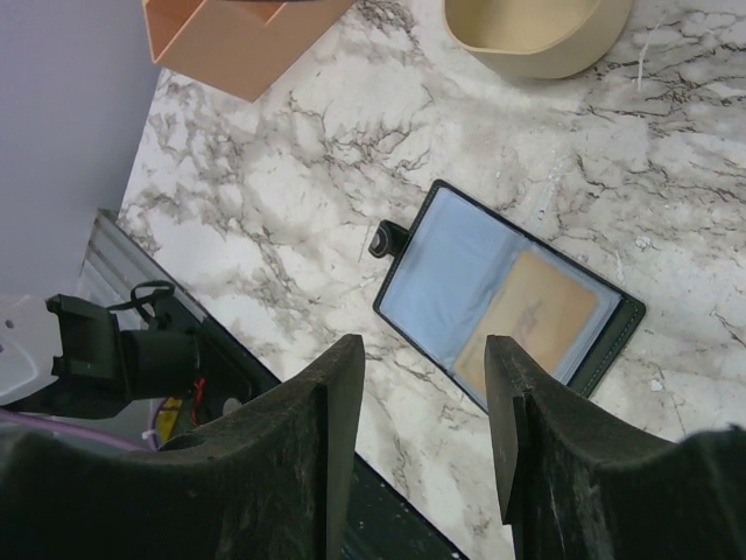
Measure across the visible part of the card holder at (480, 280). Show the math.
Physical size ≈ 16.0 cm
Edges: (373, 238), (600, 379)
Size in pixels = √((600 - 373)² + (379 - 238)²) = 267 px
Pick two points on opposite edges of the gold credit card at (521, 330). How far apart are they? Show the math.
Physical size ≈ 5.3 cm
Edges: (487, 310), (564, 356)
Size in pixels = √((564 - 487)² + (356 - 310)²) = 90 px
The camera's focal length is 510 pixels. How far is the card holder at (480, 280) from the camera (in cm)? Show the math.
Depth = focal length × physical size / size in pixels = 510 × 16.0 / 267 = 30.6 cm
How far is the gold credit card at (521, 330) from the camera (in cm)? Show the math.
Depth = focal length × physical size / size in pixels = 510 × 5.3 / 90 = 30.0 cm
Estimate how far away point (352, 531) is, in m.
0.362
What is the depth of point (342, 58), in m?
0.404
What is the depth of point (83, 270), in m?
0.650
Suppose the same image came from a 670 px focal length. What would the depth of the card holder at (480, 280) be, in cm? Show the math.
Depth = focal length × physical size / size in pixels = 670 × 16.0 / 267 = 40.1 cm
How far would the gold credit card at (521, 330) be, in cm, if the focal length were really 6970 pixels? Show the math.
Depth = focal length × physical size / size in pixels = 6970 × 5.3 / 90 = 410.5 cm
